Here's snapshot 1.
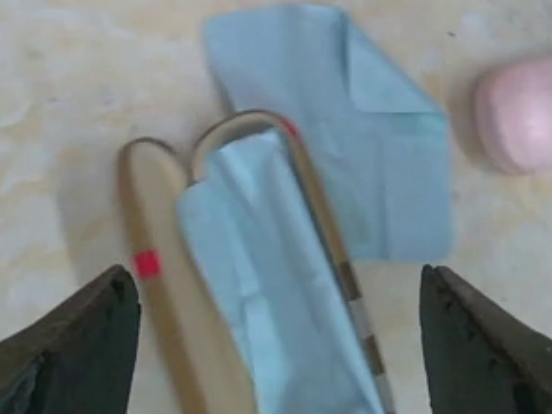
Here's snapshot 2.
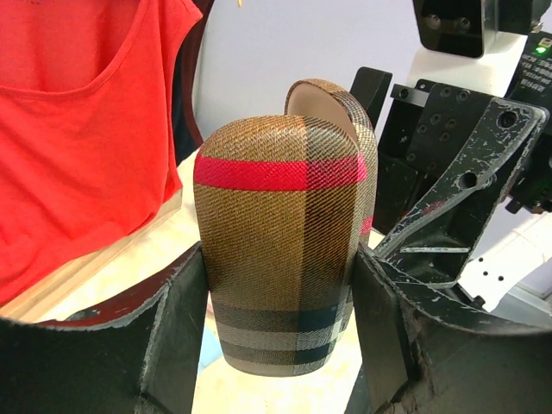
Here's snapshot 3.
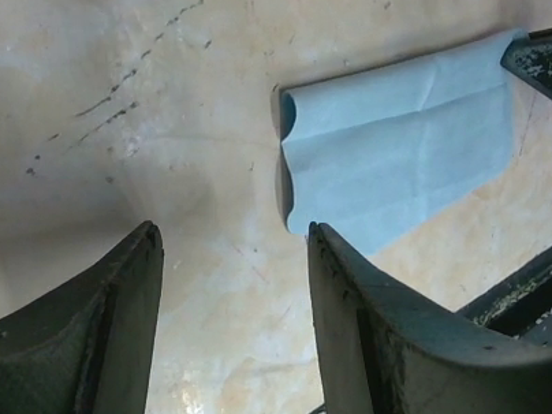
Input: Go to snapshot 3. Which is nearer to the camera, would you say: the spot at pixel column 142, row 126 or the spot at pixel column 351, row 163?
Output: The spot at pixel column 142, row 126
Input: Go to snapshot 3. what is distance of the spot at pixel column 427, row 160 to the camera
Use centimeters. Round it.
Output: 23 cm
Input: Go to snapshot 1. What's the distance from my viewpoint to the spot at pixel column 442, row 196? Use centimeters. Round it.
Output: 39 cm
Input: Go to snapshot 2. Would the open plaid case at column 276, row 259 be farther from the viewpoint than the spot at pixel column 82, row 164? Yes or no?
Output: No
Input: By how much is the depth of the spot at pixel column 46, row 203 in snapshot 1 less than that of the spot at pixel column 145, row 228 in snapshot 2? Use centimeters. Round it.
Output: 29 cm
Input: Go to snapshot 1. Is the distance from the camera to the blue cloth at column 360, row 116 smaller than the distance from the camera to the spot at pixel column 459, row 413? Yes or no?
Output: No
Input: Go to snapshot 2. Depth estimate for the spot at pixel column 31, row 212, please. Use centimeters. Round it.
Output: 46 cm
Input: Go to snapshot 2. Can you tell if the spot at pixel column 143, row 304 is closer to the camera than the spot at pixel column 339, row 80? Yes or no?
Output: Yes
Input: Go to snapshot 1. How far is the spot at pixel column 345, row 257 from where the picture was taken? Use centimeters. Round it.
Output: 31 cm
